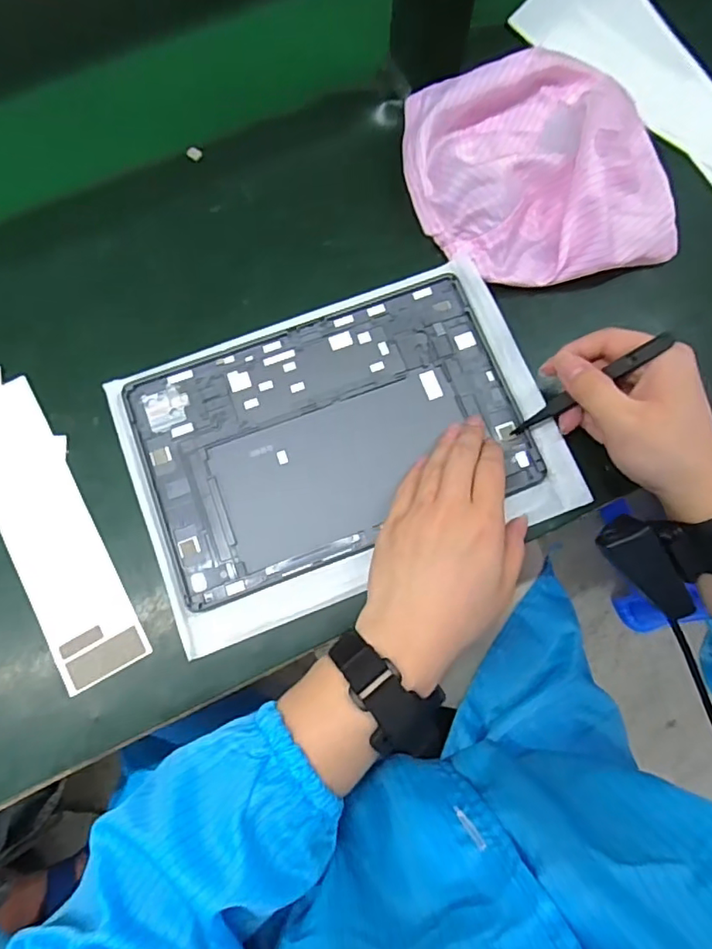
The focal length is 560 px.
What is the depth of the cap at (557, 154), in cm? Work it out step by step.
Endpoints: (403, 173), (667, 173)
True size ≈ 19.7 cm
Size in pixels = 667 - 403 = 264 px
Depth = focal length · true size / size in pixels = 560 · 19.7 / 264 = 41.8 cm
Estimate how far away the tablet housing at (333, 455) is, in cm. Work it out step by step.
Endpoints: (155, 499), (503, 381)
True size ≈ 25.8 cm
Size in pixels = √((503 - 155)² + (499 - 381)²) = 367 px
Depth = focal length · true size / size in pixels = 560 · 25.8 / 367 = 39.4 cm
